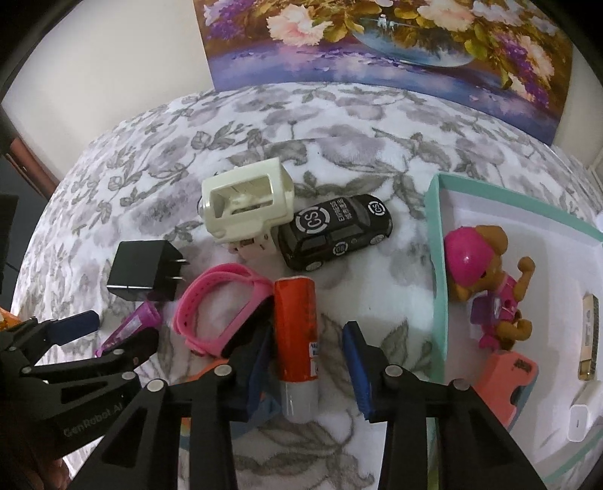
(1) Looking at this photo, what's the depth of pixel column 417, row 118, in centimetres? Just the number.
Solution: 19.9
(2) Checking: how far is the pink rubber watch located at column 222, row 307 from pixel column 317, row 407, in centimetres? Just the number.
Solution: 8.3
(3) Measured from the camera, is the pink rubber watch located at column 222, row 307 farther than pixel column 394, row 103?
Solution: No.
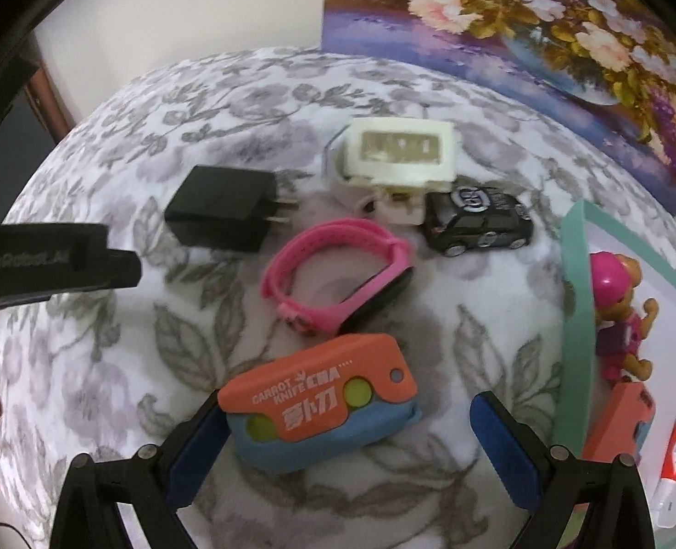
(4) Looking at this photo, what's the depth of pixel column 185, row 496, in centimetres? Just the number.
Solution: 5.5
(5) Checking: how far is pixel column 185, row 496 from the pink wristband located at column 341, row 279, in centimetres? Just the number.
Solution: 11.1
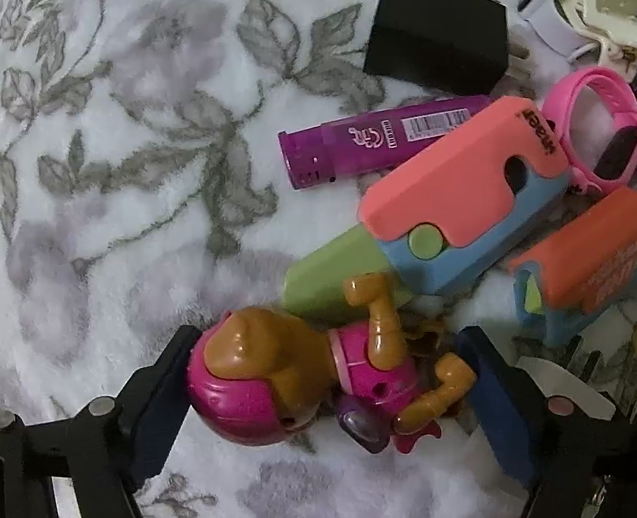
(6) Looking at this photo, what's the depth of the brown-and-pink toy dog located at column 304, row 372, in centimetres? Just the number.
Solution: 9.0
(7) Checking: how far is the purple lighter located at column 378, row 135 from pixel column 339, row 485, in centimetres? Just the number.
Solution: 12.1
